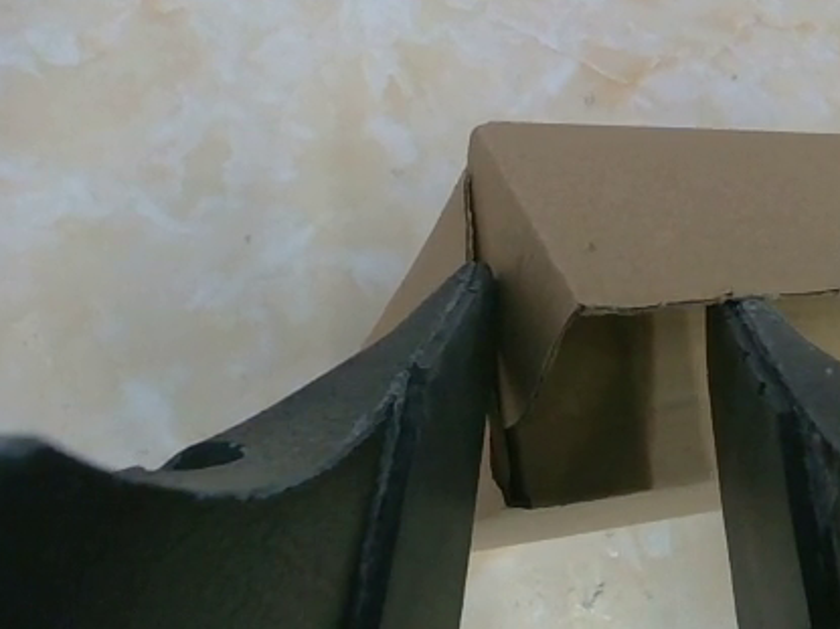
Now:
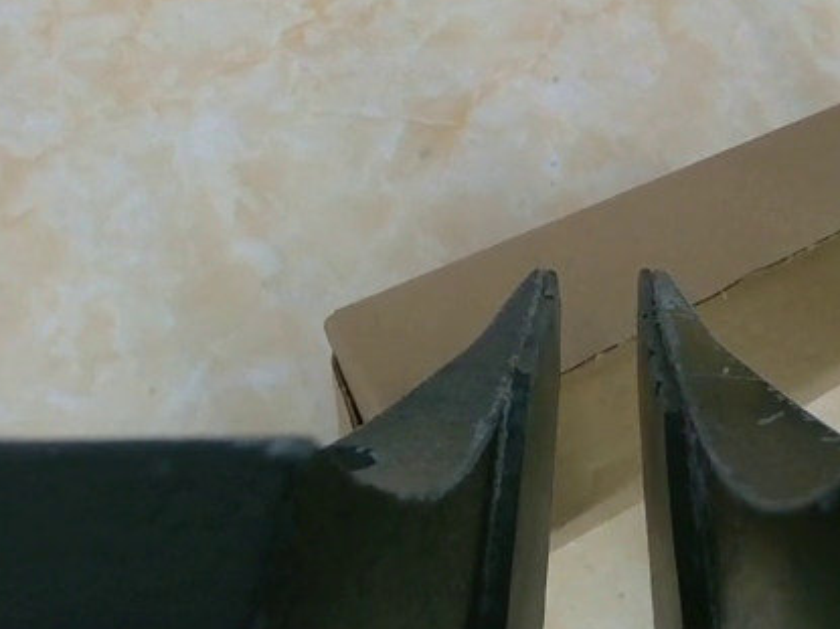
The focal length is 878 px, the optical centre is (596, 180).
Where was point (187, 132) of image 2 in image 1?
out of view
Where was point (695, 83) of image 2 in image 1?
out of view
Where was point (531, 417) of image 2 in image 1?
on the gripper
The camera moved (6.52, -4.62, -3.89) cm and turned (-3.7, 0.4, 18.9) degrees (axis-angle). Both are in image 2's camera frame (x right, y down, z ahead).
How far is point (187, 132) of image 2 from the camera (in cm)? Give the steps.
Match in image 1: out of view, so can't triangulate
Estimated depth: about 42.1 cm
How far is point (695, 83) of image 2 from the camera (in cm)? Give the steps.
Match in image 1: out of view, so can't triangulate
Estimated depth: about 50.9 cm
